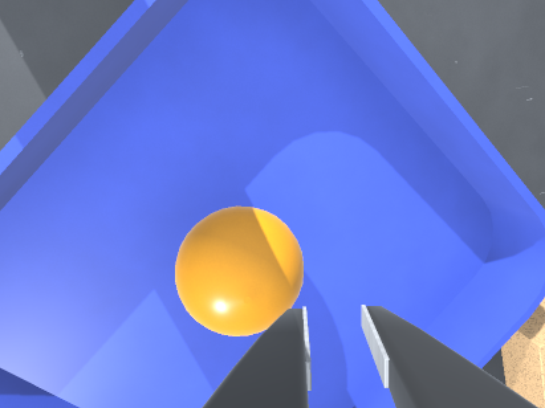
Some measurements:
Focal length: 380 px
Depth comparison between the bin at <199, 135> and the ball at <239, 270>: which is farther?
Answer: bin
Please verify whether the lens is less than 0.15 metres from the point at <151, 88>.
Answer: No.
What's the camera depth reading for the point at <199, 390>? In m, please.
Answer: 0.258
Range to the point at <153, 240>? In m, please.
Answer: 0.227
